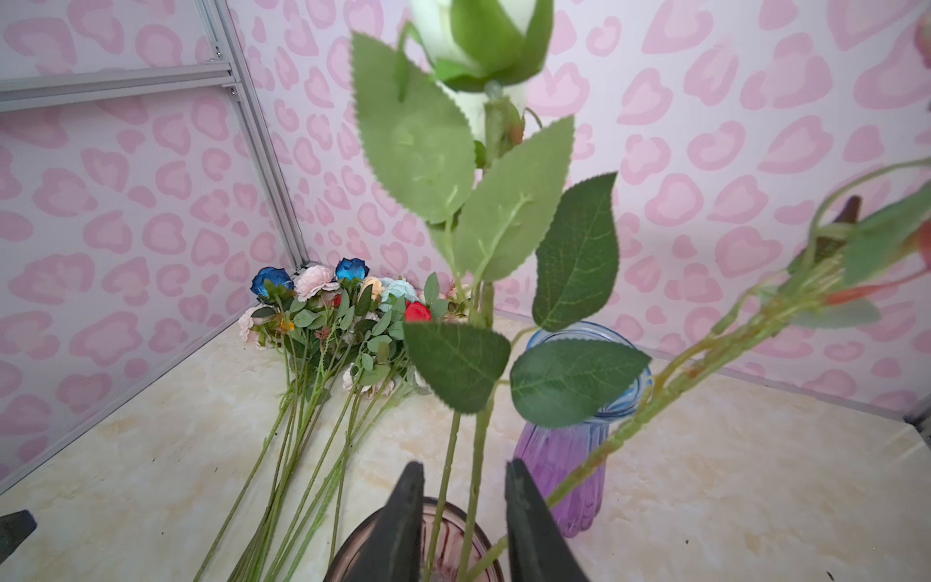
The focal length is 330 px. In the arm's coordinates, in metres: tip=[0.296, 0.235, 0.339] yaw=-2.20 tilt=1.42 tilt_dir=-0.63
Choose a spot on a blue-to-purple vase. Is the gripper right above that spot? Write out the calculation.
Blue-to-purple vase: pixel (577, 508)
Spot straight below the gripper: below the image
Error right in the image ≈ 0.107 m
Error up in the image ≈ 0.100 m
Image right, in the arm's axes = (cos(yaw), sin(yaw)) = (cos(-2.20), sin(-2.20)) = (-0.589, -0.808)
Image up, in the arm's axes = (-sin(yaw), cos(yaw)) = (0.808, -0.589)
Move = error right × image right + error up × image up = 0.107 × (-0.589, -0.808) + 0.100 × (0.808, -0.589) = (0.018, -0.145) m
Target = tip + move = (0.296, 0.235) + (0.018, -0.145) = (0.314, 0.090) m
Length of the move = √(0.018² + (-0.145)²) = 0.146 m
Lined up (within 0.02 m)? 0.146 ≥ 0.02, so no
